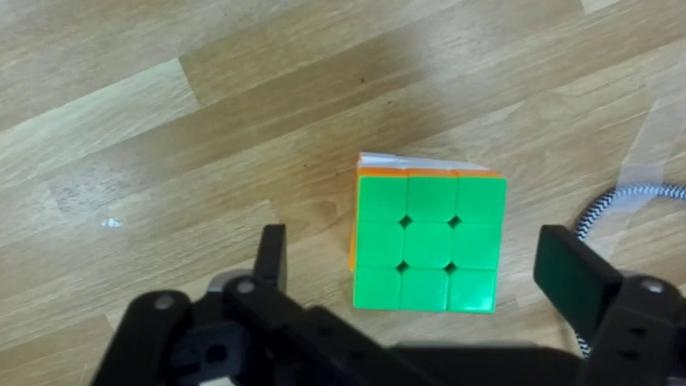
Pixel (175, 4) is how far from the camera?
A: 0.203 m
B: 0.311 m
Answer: A
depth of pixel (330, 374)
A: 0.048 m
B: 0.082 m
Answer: B
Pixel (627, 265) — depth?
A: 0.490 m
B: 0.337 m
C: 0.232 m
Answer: C
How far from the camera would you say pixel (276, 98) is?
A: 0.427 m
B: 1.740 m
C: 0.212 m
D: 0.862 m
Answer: C
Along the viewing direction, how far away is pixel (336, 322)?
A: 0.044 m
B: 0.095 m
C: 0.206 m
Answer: B
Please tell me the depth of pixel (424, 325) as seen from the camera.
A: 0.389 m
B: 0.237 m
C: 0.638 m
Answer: B
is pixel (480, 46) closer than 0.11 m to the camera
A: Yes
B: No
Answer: B
